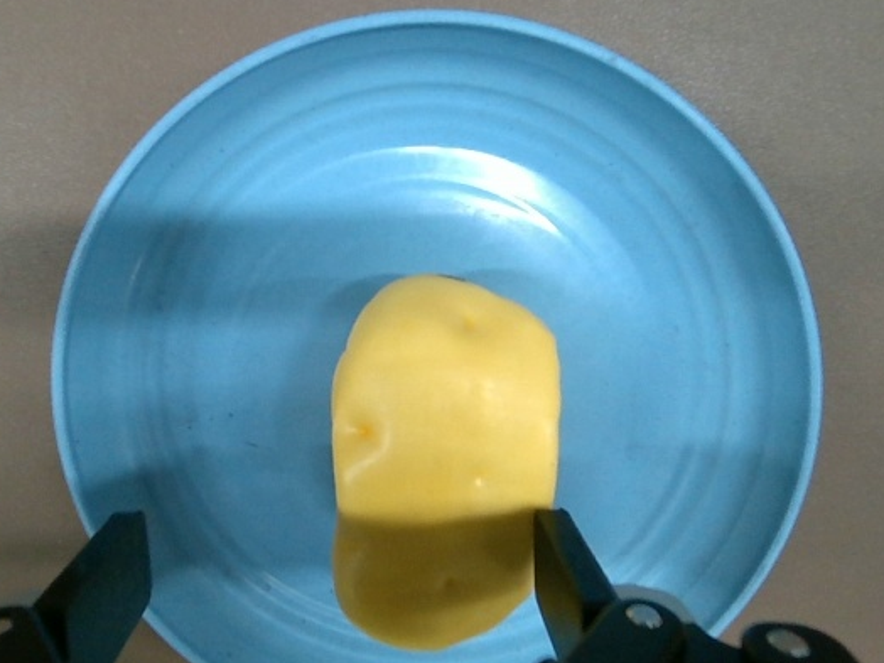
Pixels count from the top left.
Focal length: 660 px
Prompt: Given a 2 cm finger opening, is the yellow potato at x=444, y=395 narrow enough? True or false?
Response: False.

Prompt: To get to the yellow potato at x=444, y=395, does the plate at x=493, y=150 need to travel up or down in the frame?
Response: down

